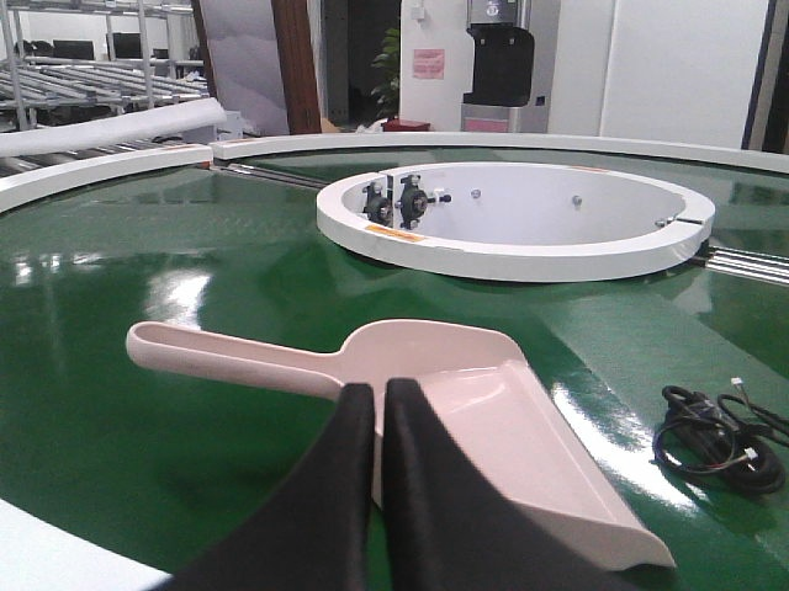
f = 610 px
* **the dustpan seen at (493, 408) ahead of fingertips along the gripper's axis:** 27.2 cm.
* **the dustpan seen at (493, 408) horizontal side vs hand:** Right.
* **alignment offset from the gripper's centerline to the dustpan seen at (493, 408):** Right: 8.9 cm, then down: 18.5 cm.
